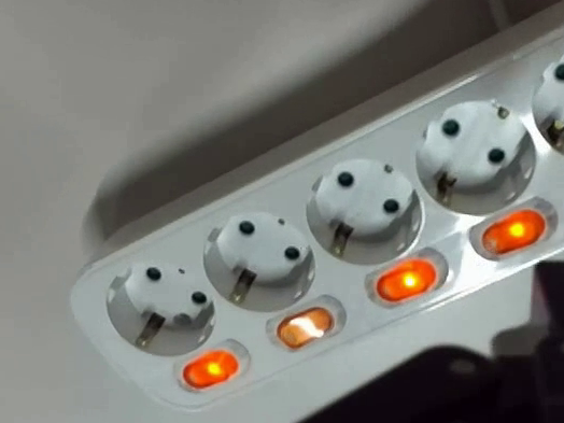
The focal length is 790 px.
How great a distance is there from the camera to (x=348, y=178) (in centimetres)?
28.0

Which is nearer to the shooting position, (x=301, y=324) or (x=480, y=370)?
(x=480, y=370)

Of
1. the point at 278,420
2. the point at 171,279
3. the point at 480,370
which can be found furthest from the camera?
the point at 278,420

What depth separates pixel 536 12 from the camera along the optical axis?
0.900 ft

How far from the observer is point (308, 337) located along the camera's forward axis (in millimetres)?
293

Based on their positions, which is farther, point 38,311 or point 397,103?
point 38,311

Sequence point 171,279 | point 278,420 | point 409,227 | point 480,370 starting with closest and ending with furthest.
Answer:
point 480,370
point 409,227
point 171,279
point 278,420

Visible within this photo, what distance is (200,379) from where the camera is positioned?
308mm

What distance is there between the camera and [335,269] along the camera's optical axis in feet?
0.911

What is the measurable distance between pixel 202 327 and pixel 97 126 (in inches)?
3.37

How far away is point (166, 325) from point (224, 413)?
0.065 meters

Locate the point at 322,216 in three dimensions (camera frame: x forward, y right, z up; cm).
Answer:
(28.4, 1.5, -0.2)

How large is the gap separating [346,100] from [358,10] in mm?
34

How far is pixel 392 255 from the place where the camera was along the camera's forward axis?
10.74 inches

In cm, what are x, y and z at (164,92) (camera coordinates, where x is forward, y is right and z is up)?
(30.8, -4.2, 4.4)

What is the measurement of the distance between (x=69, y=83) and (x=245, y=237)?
86mm

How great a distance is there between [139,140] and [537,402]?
0.773 ft

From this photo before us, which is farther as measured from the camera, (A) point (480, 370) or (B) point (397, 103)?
(B) point (397, 103)

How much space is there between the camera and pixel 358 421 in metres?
0.106

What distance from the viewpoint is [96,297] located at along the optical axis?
299mm

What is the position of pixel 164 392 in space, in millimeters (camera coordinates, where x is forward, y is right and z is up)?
(315, -44, -69)

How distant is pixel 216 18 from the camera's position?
294mm

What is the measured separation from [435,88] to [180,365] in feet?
0.470
